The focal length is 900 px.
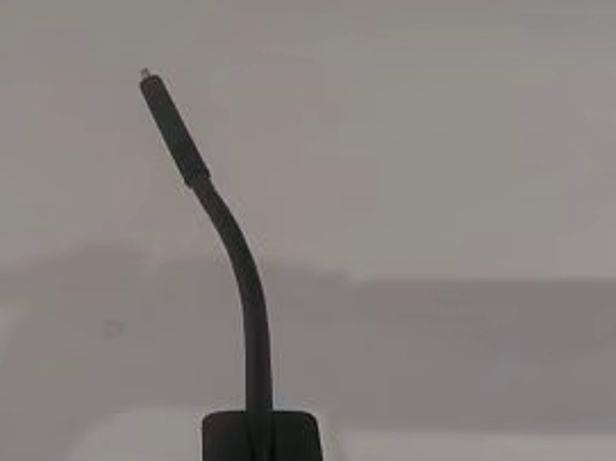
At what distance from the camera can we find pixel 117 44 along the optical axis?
491 millimetres

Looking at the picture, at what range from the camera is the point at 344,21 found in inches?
19.24

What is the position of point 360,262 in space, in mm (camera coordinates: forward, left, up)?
(354, -20, -13)

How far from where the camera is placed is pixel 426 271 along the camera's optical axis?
0.349 metres

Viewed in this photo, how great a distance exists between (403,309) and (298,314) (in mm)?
39

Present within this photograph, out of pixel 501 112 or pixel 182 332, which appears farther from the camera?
pixel 501 112

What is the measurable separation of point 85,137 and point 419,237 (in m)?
0.170

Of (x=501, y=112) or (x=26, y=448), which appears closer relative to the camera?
(x=26, y=448)

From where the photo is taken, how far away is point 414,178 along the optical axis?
390 mm

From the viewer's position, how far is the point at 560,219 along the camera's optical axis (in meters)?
0.367

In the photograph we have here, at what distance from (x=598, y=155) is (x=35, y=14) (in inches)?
12.60

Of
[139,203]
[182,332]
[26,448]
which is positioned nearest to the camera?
[26,448]

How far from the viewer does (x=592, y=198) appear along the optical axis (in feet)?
1.230

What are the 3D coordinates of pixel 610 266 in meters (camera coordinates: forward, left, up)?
(0.347, -0.113, -0.015)

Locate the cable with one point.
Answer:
[257, 319]

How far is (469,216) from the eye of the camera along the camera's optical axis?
370mm

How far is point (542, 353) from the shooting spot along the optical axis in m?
0.317

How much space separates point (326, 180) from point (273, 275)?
0.061 m
